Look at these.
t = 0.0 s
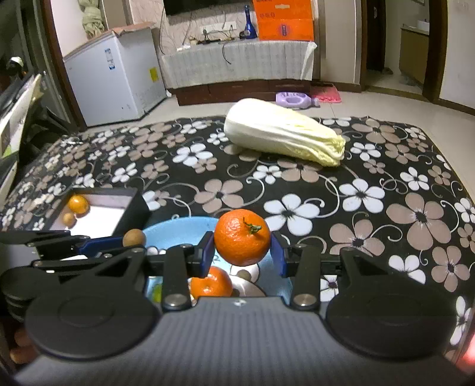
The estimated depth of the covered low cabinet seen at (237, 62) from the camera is 1.52 m.
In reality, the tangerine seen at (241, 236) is 0.04 m wide.
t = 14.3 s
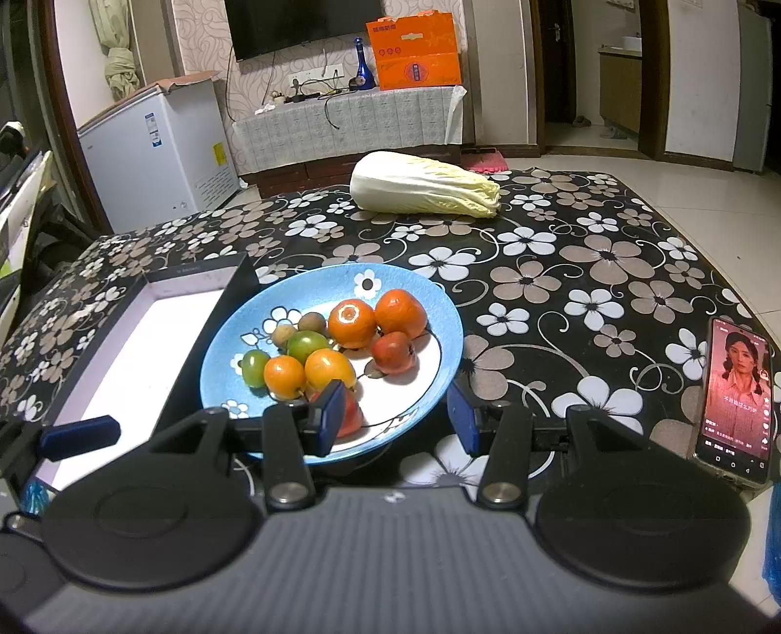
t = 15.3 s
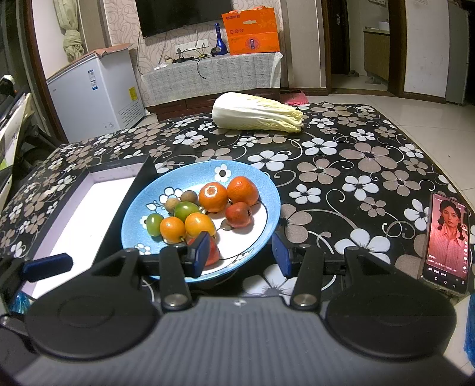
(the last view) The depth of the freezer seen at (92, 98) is 1.59 m.
